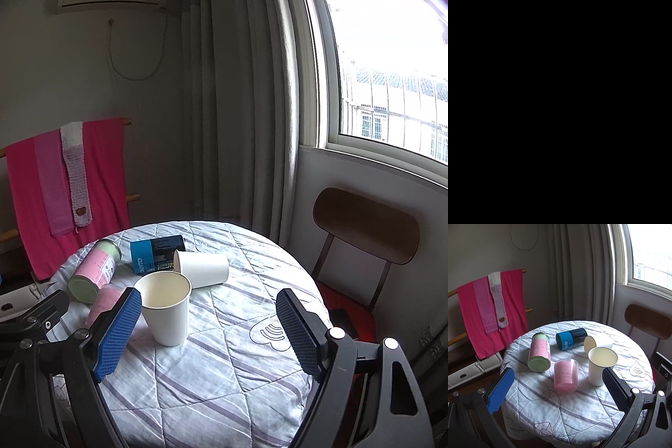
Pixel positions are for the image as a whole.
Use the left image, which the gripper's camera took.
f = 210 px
Is the wooden chair at (367, 228) less than 280 millimeters away from where the picture was taken?
[A] No
[B] Yes
A
Relative to the camera, is the white paper cup at (166, 308) nearer than the blue can at (156, 253)?
[A] No
[B] Yes
B
Measure how far the wooden chair at (367, 228) and the round table at (212, 379) are from each other.
[A] 708 millimeters
[B] 1143 millimeters
[C] 439 millimeters
A
Which object, the spot at (254, 195) or the round table at (212, 379), has more distance to the camera?
[A] the round table at (212, 379)
[B] the spot at (254, 195)
B
Which one is less deep in the scene, the spot at (274, 376) or the spot at (182, 126)?
[A] the spot at (182, 126)
[B] the spot at (274, 376)
B
